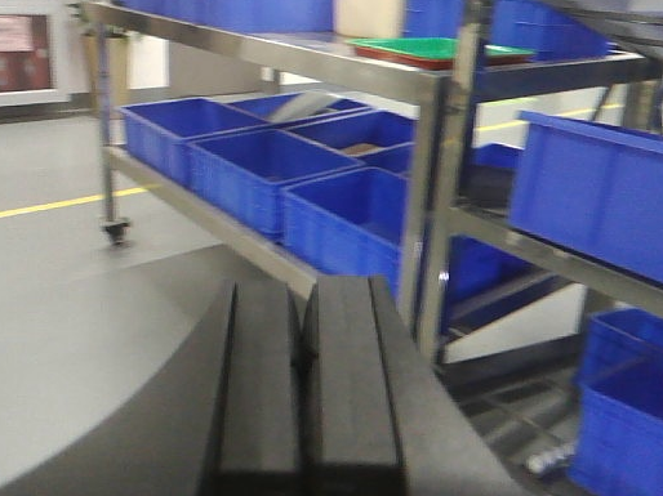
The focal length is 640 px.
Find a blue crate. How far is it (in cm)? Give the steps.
Pixel: (635, 200)
Edge pixels: (614, 263), (641, 133)
Apparent size = √((641 − 614)² + (263 − 133)²) = 133 px
Actual size ≈ 17.9 cm
Distance from the camera = focal length × actual size ÷ apparent size = 640 × 17.9 ÷ 133 = 86.1 cm
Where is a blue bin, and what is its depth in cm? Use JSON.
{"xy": [159, 129], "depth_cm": 196.8}
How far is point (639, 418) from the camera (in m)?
1.004
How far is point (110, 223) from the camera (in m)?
2.360
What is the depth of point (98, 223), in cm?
257.0
